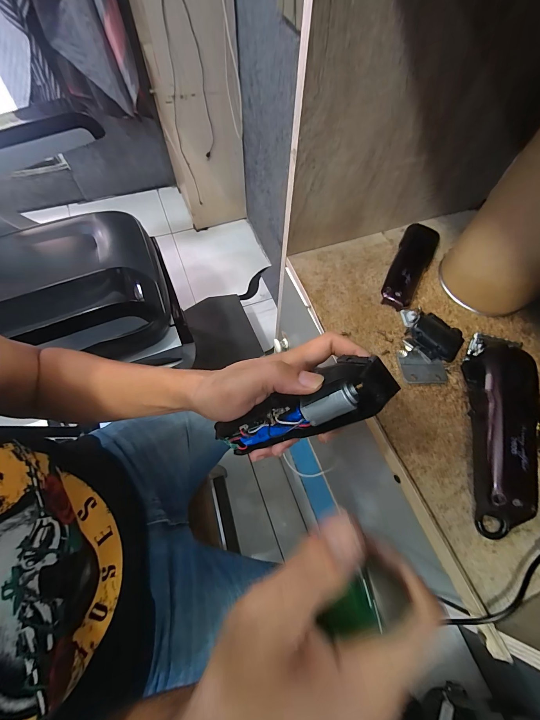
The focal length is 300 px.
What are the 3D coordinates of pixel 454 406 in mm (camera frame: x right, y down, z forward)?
(180, 45, 293)

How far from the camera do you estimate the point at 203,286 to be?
1550 mm

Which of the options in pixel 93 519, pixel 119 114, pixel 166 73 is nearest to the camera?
pixel 93 519

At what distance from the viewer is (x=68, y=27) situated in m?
1.046

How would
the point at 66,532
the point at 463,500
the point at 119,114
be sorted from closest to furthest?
the point at 463,500
the point at 66,532
the point at 119,114

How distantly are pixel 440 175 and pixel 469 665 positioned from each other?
1.162 m

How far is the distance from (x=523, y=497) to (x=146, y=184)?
2.086 metres

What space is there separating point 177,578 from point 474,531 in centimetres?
41.5

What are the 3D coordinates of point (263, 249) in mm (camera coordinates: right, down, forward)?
(-35, -567, 1550)

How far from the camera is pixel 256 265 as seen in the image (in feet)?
5.000

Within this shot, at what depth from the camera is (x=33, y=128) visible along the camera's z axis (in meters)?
0.666

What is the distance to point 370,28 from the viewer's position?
20.4 cm

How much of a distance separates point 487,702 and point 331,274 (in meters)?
1.084

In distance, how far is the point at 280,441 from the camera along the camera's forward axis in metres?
0.259

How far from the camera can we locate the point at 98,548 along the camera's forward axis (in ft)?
1.130

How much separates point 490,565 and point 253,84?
142.7cm

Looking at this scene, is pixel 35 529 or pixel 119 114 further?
pixel 119 114

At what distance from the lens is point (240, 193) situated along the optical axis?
59.28 inches

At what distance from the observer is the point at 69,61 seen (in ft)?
3.622

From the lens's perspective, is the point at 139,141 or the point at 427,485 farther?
the point at 139,141

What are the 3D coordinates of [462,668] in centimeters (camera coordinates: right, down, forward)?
(51.4, 82.3, 80.3)

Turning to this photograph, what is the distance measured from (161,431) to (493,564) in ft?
1.626

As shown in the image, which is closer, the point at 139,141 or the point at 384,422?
the point at 384,422
